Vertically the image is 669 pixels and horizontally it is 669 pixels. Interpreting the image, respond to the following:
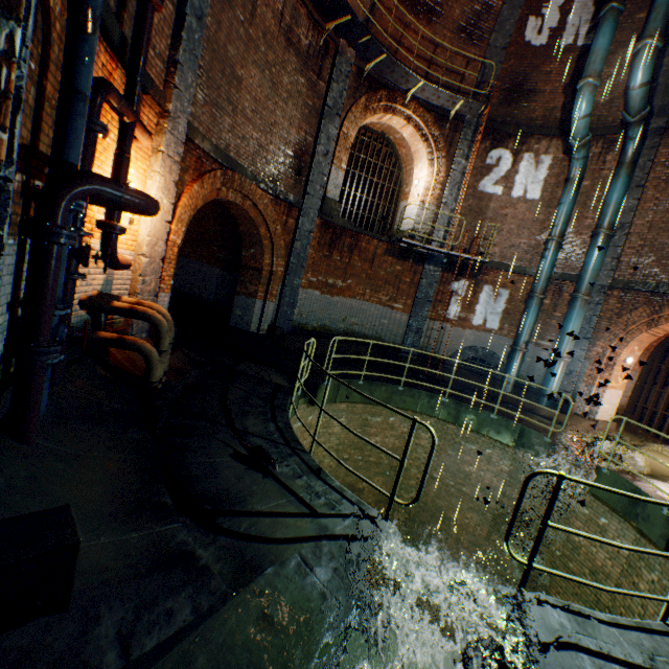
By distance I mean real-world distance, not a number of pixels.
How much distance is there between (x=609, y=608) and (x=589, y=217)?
11.2 metres

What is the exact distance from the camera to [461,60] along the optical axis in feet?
40.0

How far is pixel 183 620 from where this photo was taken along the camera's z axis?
2.11 m

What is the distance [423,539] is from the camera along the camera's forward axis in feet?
36.8

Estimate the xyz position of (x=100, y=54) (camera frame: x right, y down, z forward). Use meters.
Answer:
(-2.91, -3.48, 4.16)

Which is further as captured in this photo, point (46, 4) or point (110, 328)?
point (110, 328)

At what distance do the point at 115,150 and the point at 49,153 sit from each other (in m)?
1.25

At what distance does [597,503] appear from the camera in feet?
25.8

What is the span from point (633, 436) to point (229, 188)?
1546cm

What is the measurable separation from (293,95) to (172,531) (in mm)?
11071

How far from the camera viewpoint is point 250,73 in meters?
8.30

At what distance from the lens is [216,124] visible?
7750 millimetres

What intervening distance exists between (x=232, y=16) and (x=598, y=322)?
1341 cm

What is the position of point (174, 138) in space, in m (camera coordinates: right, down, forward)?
(-3.00, -3.66, 6.25)

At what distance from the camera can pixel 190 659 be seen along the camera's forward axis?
205 cm

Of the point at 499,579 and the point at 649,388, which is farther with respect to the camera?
the point at 649,388

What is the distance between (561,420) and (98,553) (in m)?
12.2

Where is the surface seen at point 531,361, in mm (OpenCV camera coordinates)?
(7303, 988, 12398)

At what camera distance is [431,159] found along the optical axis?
12.8m

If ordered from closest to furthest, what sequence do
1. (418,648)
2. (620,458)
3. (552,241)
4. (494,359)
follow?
(418,648) → (620,458) → (552,241) → (494,359)

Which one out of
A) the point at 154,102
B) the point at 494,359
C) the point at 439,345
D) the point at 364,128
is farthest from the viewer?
the point at 364,128

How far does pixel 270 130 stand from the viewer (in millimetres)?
9422

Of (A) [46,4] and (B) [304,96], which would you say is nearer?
(A) [46,4]
